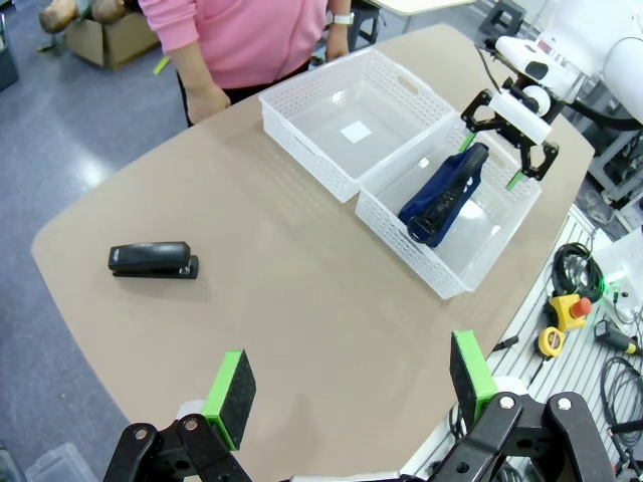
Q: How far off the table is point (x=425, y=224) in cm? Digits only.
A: 7.8
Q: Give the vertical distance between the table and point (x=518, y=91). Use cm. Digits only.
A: 26.5
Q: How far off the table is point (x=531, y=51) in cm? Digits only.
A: 30.5
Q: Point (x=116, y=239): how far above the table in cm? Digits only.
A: 0.0
